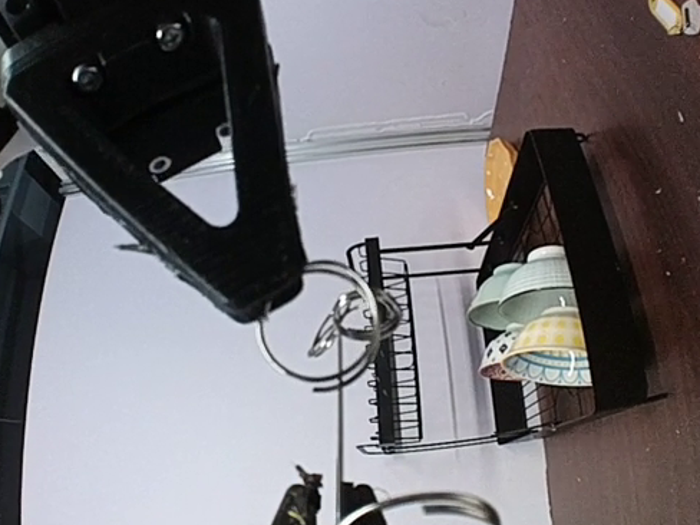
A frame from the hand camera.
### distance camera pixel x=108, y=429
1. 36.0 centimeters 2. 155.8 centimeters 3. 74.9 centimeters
3

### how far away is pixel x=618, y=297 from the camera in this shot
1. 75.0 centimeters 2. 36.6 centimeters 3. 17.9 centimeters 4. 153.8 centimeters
2

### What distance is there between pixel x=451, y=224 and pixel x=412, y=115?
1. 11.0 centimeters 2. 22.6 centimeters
2

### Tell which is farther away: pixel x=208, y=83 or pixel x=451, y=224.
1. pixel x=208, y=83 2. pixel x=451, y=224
2

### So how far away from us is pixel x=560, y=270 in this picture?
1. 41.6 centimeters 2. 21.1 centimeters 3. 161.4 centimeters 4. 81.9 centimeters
1

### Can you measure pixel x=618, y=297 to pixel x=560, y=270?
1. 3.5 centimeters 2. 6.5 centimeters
2

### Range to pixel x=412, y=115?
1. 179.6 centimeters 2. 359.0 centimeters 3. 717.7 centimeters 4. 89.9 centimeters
4

